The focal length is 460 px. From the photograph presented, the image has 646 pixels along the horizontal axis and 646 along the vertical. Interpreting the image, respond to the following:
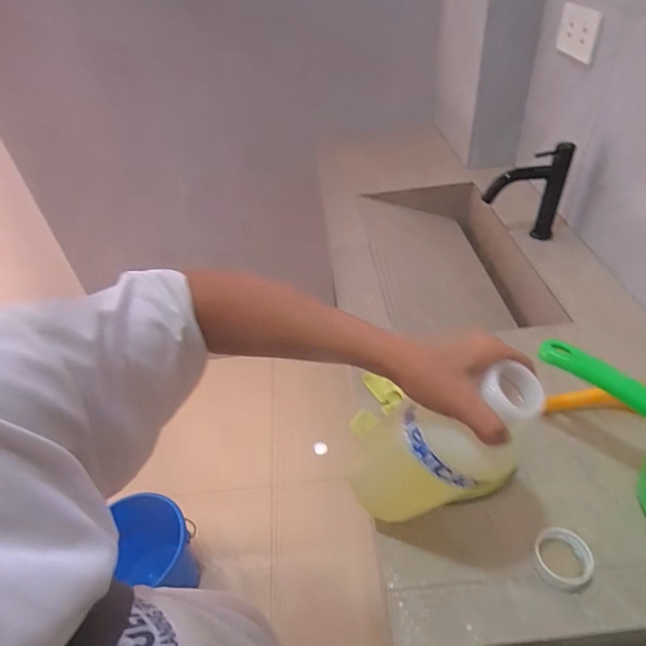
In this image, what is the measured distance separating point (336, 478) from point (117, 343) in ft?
4.126

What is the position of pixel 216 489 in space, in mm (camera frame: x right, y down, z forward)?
(-343, 538, 1503)

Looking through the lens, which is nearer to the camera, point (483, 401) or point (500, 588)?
point (483, 401)

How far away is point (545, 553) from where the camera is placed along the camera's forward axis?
0.446 meters

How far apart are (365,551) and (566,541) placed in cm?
97.9

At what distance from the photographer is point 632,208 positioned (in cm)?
73.5

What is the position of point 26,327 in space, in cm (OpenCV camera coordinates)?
(-15.5, 0.2, 24.3)

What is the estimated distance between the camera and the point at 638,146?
0.731 meters

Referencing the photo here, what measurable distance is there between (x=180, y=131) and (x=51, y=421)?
106.5 cm

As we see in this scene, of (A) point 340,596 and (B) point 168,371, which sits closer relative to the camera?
(B) point 168,371

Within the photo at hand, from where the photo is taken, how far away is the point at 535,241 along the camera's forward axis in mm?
868

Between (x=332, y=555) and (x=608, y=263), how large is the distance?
41.55 inches

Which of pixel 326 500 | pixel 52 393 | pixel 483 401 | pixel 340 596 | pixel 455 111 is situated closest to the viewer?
pixel 52 393

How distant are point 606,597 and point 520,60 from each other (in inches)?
40.02

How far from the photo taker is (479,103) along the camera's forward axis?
3.427ft

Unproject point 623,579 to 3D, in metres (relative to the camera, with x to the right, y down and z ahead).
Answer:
(0.282, 0.241, 0.436)

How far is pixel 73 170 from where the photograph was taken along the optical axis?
1.111m

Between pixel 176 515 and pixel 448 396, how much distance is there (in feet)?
3.514

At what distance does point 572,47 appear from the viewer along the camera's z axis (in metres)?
0.788

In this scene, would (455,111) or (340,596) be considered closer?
(455,111)

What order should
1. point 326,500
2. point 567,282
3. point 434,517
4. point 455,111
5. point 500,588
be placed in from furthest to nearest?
point 326,500
point 455,111
point 567,282
point 434,517
point 500,588

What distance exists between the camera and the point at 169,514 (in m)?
1.187

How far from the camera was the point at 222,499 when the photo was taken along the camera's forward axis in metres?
1.484
